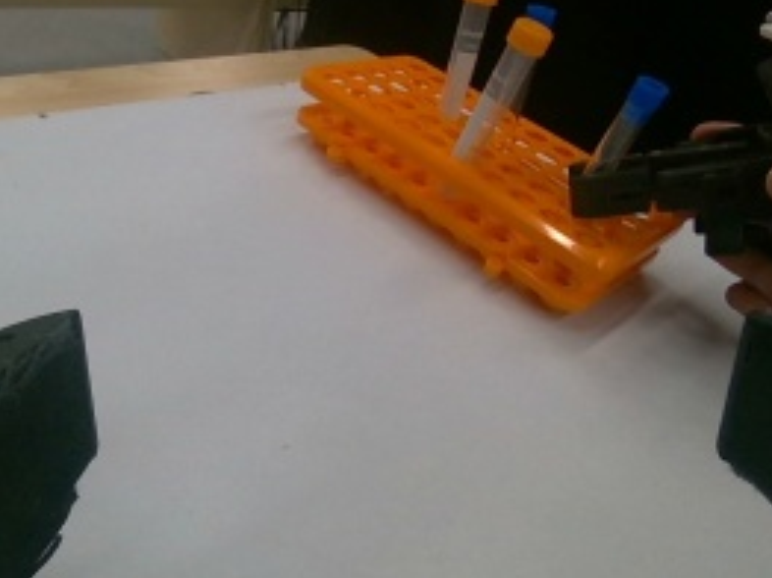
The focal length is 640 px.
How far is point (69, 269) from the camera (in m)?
0.304
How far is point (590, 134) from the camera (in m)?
1.145
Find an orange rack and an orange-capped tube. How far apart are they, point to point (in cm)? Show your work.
Orange rack: pixel (493, 199), depth: about 36.1 cm
Orange-capped tube: pixel (528, 33), depth: about 32.3 cm
Gap in the image plane: about 7.7 cm
Depth gap = 36.1 - 32.3 = 3.8 cm
Distance = sqrt(gap in the image plane^2 + depth gap^2) = sqrt(7.7^2 + 3.8^2) = 8.6 cm
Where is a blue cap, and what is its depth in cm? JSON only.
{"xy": [649, 92], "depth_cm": 31.6}
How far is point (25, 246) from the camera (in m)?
0.309
